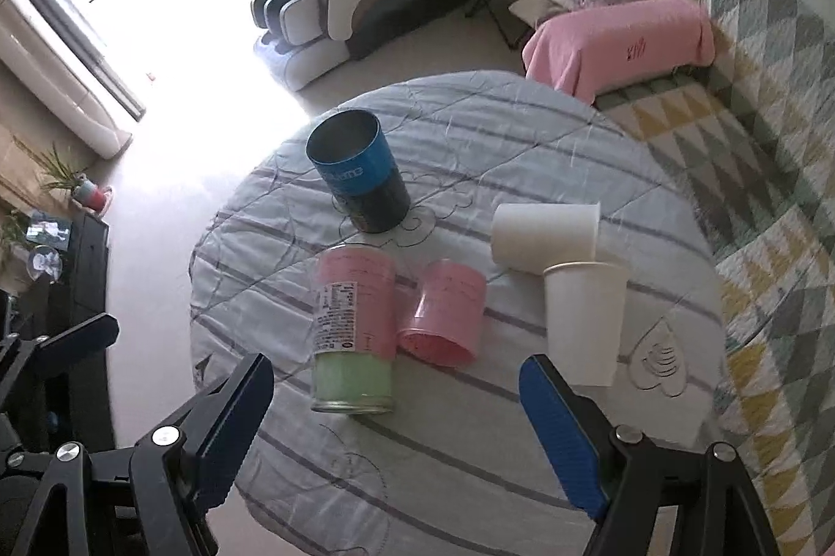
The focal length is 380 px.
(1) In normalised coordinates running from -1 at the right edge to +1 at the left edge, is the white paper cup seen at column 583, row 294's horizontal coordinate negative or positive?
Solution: negative
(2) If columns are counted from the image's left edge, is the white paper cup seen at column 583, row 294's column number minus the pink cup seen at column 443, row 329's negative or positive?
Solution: positive
